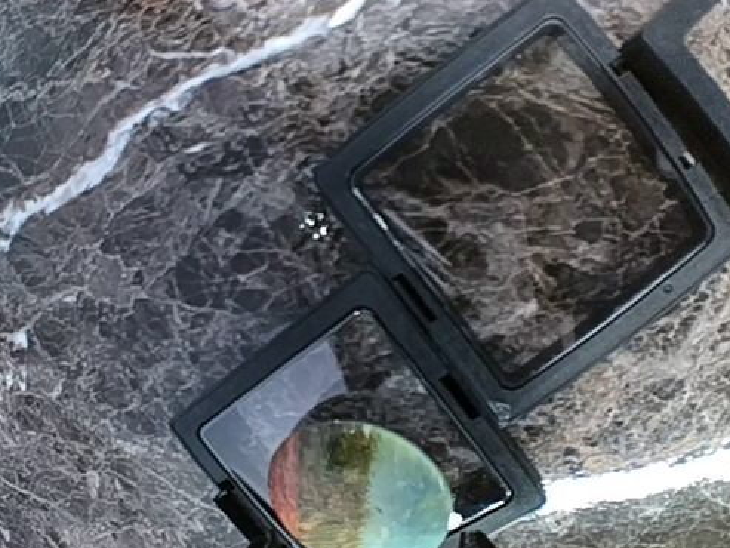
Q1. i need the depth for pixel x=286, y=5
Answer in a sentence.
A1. In camera coordinates, pixel x=286, y=5 has a depth of 11.1 centimeters.

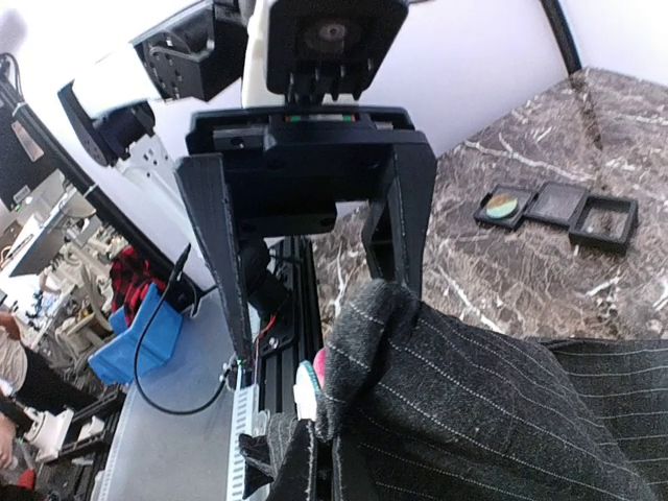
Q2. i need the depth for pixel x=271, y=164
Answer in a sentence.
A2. In camera coordinates, pixel x=271, y=164 has a depth of 14.1 centimeters.

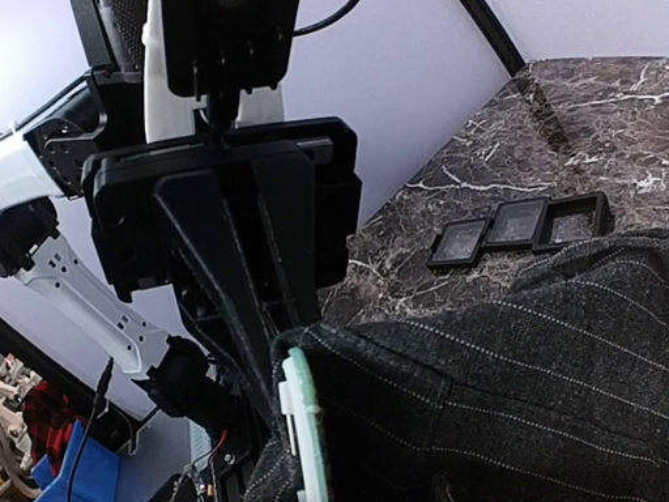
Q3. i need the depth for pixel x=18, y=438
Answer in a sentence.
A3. In camera coordinates, pixel x=18, y=438 has a depth of 101.8 centimeters.

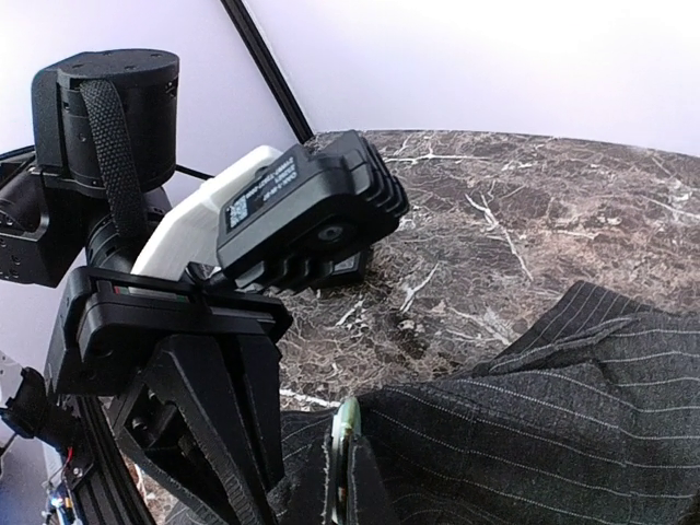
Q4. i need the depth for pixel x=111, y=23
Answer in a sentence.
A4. In camera coordinates, pixel x=111, y=23 has a depth of 50.1 centimeters.

